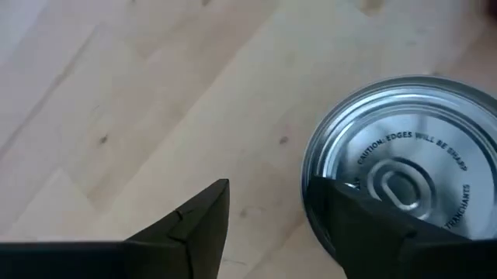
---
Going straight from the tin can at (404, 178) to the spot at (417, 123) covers 1.0 in.
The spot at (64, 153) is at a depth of 6.4 in.
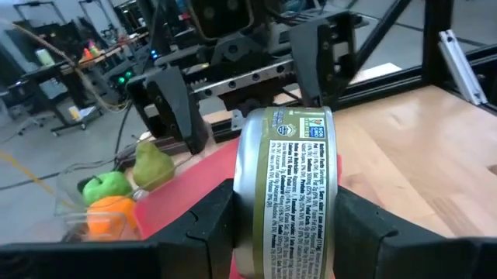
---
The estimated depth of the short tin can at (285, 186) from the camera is 3.5 in.
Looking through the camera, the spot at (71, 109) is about 149.1 in away.
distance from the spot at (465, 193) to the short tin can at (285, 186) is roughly 13.0 in
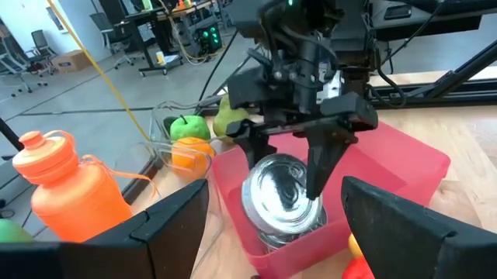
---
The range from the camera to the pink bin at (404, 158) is 13.3 in.
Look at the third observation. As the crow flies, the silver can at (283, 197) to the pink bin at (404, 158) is 7.6 in.
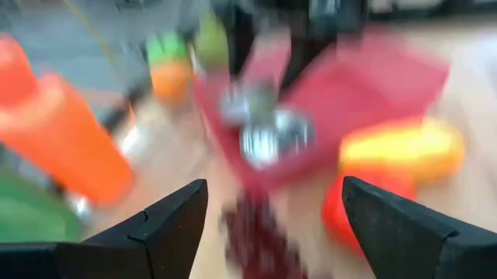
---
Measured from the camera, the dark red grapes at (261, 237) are 8.1 in away.
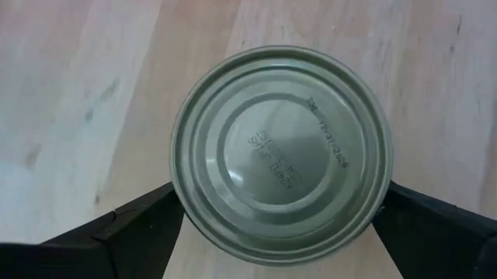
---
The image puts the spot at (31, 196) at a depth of 5.5 in.
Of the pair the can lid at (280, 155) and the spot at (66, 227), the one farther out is the spot at (66, 227).
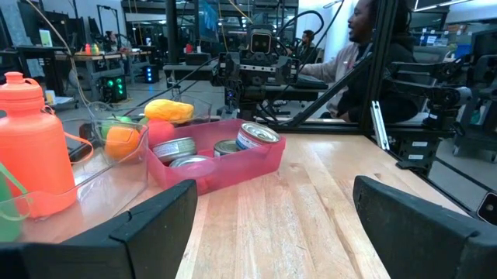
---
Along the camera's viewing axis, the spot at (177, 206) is 3.4 in out.
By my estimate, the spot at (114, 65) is 188.3 in from the camera.
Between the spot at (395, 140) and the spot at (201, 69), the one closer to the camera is the spot at (395, 140).
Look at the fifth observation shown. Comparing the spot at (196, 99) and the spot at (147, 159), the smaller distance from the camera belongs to the spot at (196, 99).
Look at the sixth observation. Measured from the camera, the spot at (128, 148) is 19.6 in away.
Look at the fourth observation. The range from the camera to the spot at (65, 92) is 9.7 in.
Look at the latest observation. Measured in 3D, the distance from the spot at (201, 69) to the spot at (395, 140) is 32.5 in.
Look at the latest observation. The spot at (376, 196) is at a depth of 3.5 in.
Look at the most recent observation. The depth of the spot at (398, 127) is 30.3 in.
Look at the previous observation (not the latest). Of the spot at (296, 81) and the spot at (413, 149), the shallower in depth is the spot at (296, 81).
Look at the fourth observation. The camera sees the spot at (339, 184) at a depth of 8.1 in.
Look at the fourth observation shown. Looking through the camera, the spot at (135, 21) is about 125.2 in away.
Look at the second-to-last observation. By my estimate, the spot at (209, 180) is 3.5 in from the camera.
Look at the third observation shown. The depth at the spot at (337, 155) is 10.1 in.
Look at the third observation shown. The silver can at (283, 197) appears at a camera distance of 10.3 in.
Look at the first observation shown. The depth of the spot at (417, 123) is 4.3 in.
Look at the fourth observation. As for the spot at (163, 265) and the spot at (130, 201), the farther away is the spot at (130, 201).
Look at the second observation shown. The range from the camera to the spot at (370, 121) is 18.8 in.
